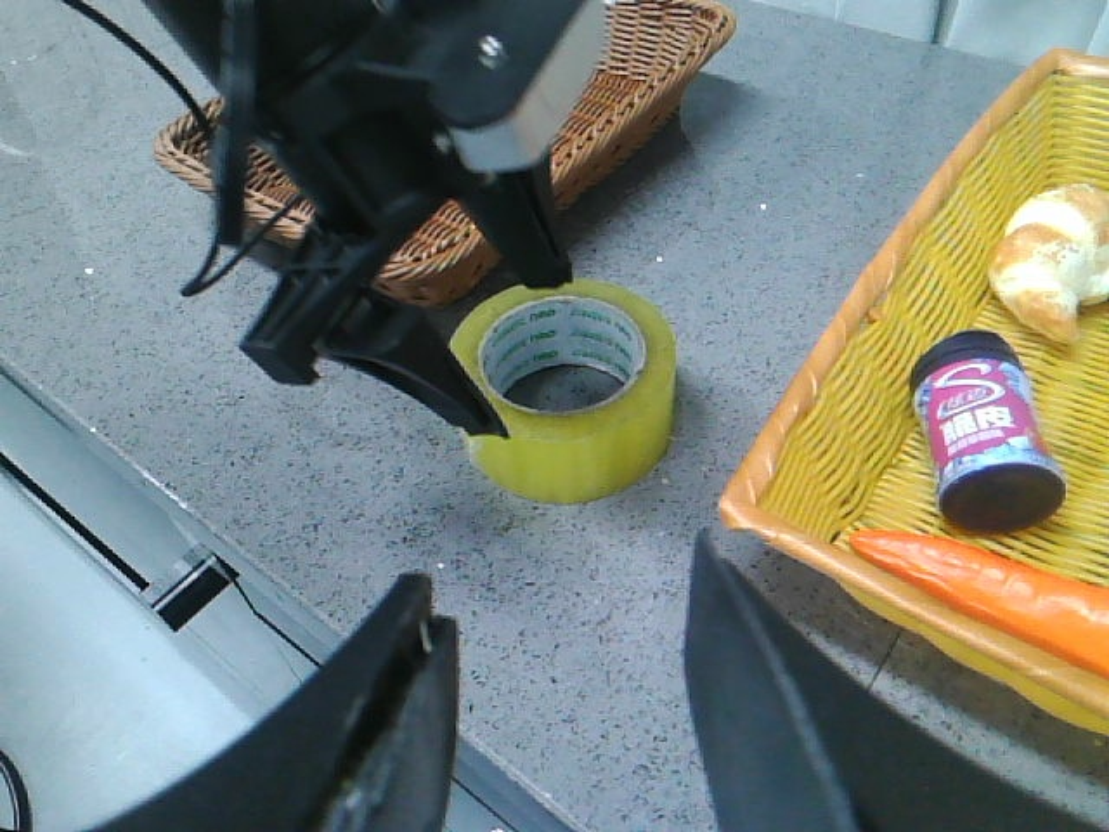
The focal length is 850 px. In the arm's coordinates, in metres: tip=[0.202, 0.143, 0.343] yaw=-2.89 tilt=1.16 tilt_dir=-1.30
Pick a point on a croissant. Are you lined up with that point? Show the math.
Croissant: at (1049, 269)
Going straight down, the gripper lands: below the picture
Error right in the picture ≈ 0.232 m
Error up in the picture ≈ 0.284 m
Picture right, in the arm's axes = (cos(yaw), sin(yaw)) = (cos(-2.89), sin(-2.89)) = (-0.969, -0.249)
Picture up, in the arm's axes = (-sin(yaw), cos(yaw)) = (0.249, -0.969)
Move = error right · picture right + error up · picture up = 0.232 · (-0.969, -0.249) + 0.284 · (0.249, -0.969) = (-0.154, -0.333) m
Target = tip + move = (0.202, 0.143) + (-0.154, -0.333) = (0.048, -0.190) m
Length of the move = √((-0.154)² + (-0.333)²) = 0.367 m
Lined up (within 0.02 m)? 0.367 ≥ 0.02, so no
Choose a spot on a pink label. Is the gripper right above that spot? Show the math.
Pink label: at (972, 403)
Going straight down, the gripper lands: below the picture
Error right in the picture ≈ 0.164 m
Error up in the picture ≈ 0.194 m
Picture right, in the arm's axes = (cos(yaw), sin(yaw)) = (cos(-2.89), sin(-2.89)) = (-0.969, -0.249)
Picture up, in the arm's axes = (-sin(yaw), cos(yaw)) = (0.249, -0.969)
Move = error right · picture right + error up · picture up = 0.164 · (-0.969, -0.249) + 0.194 · (0.249, -0.969) = (-0.111, -0.229) m
Target = tip + move = (0.202, 0.143) + (-0.111, -0.229) = (0.091, -0.086) m
Length of the move = √((-0.111)² + (-0.229)²) = 0.254 m
Lined up (within 0.02 m)? 0.254 ≥ 0.02, so no
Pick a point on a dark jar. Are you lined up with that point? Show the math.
Dark jar: at (1002, 484)
Going straight down, the gripper lands: below the picture
Error right in the picture ≈ 0.165 m
Error up in the picture ≈ 0.158 m
Picture right, in the arm's axes = (cos(yaw), sin(yaw)) = (cos(-2.89), sin(-2.89)) = (-0.969, -0.249)
Picture up, in the arm's axes = (-sin(yaw), cos(yaw)) = (0.249, -0.969)
Move = error right · picture right + error up · picture up = 0.165 · (-0.969, -0.249) + 0.158 · (0.249, -0.969) = (-0.121, -0.194) m
Target = tip + move = (0.202, 0.143) + (-0.121, -0.194) = (0.081, -0.051) m
Length of the move = √((-0.121)² + (-0.194)²) = 0.229 m
Lined up (within 0.02 m)? 0.229 ≥ 0.02, so no
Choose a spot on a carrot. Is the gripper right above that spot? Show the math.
Carrot: at (1052, 611)
Going straight down, the gripper lands: below the picture
Error right in the picture ≈ 0.166 m
Error up in the picture ≈ 0.106 m
Picture right, in the arm's axes = (cos(yaw), sin(yaw)) = (cos(-2.89), sin(-2.89)) = (-0.969, -0.249)
Picture up, in the arm's axes = (-sin(yaw), cos(yaw)) = (0.249, -0.969)
Move = error right · picture right + error up · picture up = 0.166 · (-0.969, -0.249) + 0.106 · (0.249, -0.969) = (-0.134, -0.144) m
Target = tip + move = (0.202, 0.143) + (-0.134, -0.144) = (0.068, -0.001) m
Length of the move = √((-0.134)² + (-0.144)²) = 0.197 m
Lined up (within 0.02 m)? 0.197 ≥ 0.02, so no
